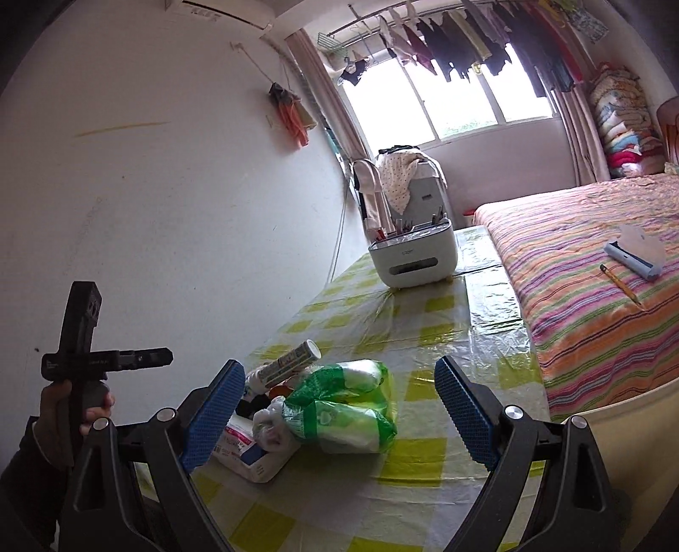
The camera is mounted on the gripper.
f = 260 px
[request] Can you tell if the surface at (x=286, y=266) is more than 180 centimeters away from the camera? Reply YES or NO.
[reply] NO
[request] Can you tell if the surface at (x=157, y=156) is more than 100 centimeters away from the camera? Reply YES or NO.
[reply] NO
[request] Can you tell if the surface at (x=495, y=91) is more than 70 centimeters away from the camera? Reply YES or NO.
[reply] YES
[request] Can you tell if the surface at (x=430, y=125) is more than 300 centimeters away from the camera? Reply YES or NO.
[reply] NO
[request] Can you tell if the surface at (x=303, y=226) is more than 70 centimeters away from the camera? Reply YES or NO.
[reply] YES
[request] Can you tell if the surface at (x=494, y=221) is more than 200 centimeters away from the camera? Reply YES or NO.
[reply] NO
